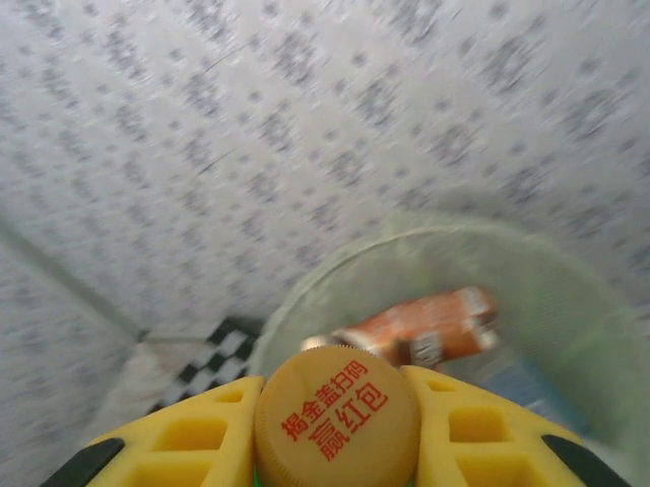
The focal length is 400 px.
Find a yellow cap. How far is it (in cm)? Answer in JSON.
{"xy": [335, 418], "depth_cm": 7.0}
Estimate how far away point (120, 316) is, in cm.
88.1
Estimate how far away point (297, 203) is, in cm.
50.5
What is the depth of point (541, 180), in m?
0.398
